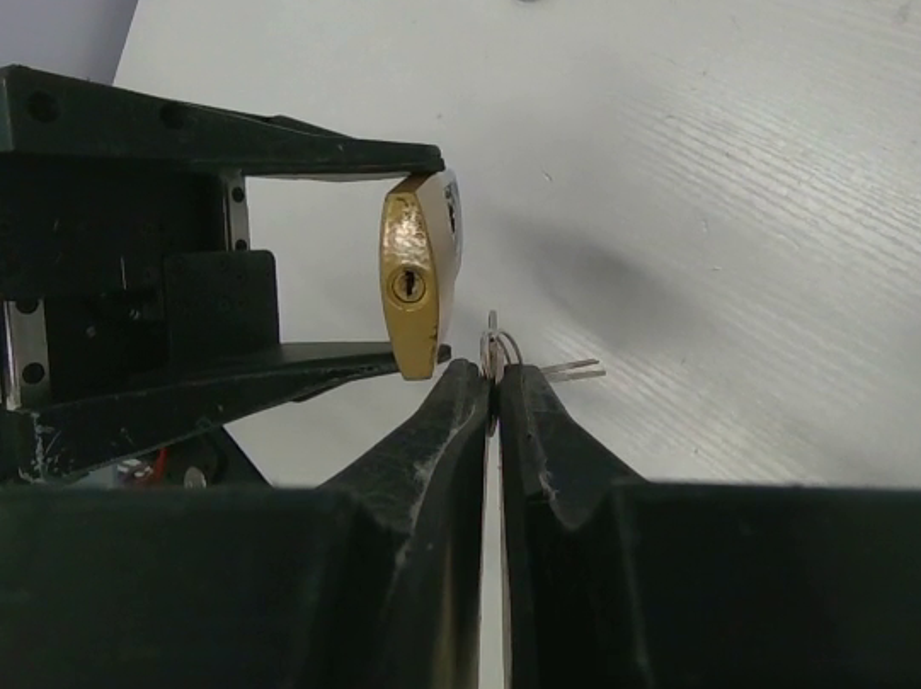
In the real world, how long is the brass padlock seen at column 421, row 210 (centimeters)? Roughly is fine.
It's about 6 centimeters long.
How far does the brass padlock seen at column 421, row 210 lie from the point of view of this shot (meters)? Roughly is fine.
Maybe 0.19 meters.
